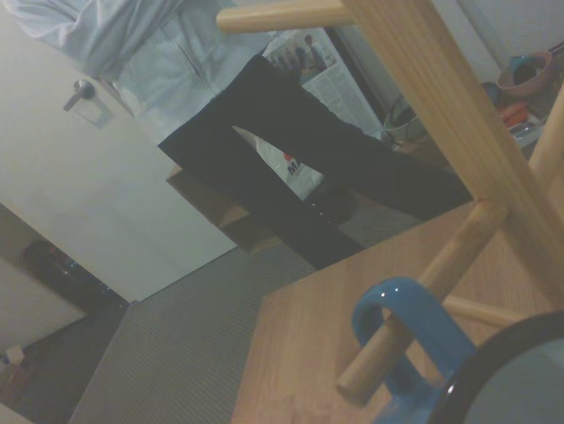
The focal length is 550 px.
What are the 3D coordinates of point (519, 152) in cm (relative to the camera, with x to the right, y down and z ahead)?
(7.5, -1.9, 17.6)

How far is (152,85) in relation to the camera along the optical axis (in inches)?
53.16

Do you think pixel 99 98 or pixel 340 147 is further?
pixel 99 98

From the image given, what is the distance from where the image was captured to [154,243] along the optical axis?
9.264 feet

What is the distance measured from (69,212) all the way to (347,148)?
1.814m

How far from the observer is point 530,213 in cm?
18.0

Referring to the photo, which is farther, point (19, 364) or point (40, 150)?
point (19, 364)

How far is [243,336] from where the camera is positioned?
2081 mm

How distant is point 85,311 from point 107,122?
1.545m

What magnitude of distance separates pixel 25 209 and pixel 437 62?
2994mm

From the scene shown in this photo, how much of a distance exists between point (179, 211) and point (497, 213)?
254.5 centimetres

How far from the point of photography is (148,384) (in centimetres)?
233.0

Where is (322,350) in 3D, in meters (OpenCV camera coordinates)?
(0.040, 0.136, 0.538)

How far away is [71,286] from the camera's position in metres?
3.372

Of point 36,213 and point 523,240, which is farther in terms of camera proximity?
point 36,213

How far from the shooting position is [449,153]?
0.174 m

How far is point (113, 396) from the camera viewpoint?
8.101ft
